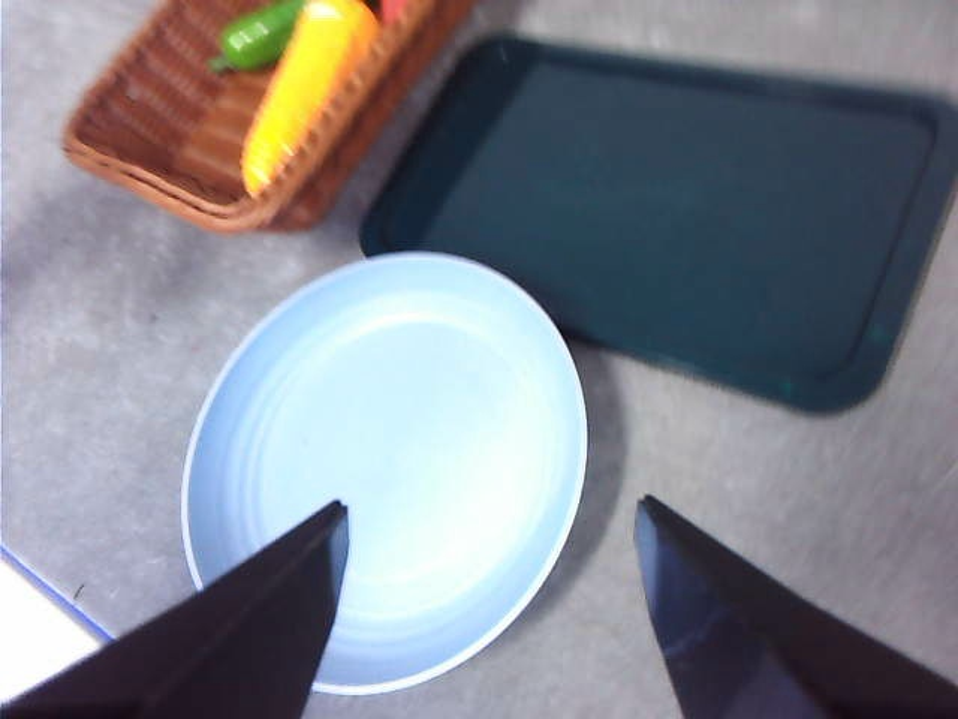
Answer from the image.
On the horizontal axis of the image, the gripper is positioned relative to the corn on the right.
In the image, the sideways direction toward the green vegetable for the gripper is left.
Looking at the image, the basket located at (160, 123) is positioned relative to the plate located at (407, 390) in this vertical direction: up.
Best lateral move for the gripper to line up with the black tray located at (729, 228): right.
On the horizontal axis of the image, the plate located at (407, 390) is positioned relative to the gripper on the left.
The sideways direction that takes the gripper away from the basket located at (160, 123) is right.
